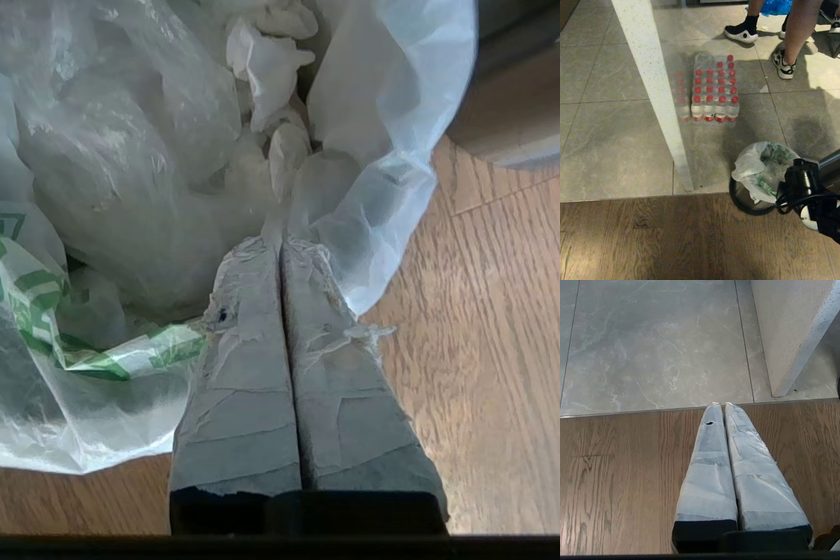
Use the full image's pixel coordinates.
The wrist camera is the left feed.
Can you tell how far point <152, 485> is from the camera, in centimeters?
46.3 cm

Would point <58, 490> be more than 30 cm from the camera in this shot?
yes

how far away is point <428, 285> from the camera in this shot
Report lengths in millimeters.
490 mm

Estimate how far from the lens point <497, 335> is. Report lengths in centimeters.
50.5 cm

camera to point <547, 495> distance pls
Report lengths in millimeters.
526 mm

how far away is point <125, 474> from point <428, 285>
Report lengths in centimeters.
33.8 cm

